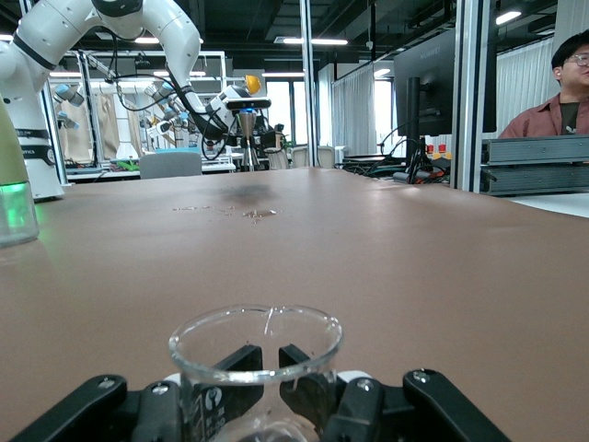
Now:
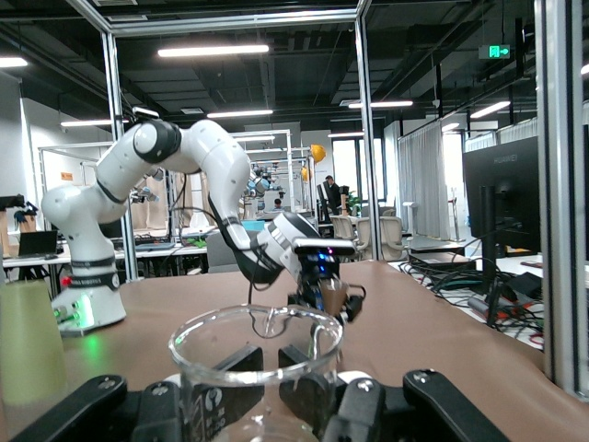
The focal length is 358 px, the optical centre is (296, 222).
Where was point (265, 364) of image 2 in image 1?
moved
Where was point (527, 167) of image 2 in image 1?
[447, 57]
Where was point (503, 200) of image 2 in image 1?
[426, 92]
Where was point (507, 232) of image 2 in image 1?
[428, 122]
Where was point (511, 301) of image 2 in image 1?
[428, 171]
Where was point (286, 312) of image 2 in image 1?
moved
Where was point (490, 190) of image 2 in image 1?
[416, 80]
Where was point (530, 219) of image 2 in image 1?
[447, 105]
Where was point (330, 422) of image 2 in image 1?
on the gripper
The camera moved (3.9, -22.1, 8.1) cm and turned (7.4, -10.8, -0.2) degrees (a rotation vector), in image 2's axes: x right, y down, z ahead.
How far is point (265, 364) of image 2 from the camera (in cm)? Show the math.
Match in image 1: it moved, so can't triangulate
Depth by eye ≈ 14.0 cm
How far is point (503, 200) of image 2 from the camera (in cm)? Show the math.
Match in image 1: (426, 92)
Lens distortion: small
With the camera's turn undone = (426, 92) rotated by (-7.4, 10.8, 0.2) degrees = (502, 134)
Shift in y = 134 - 200 = -66 px
Pixels from centre = 134 - 222 = -88 px
Depth = (focal length · move down - pixels from centre · move ahead) / shift = (358 · (-22.1) - (-88) · 8.1) / (-66) = (-7911.8 - (-712.8)) / (-66) = -7199 / (-66) = 109.1 cm
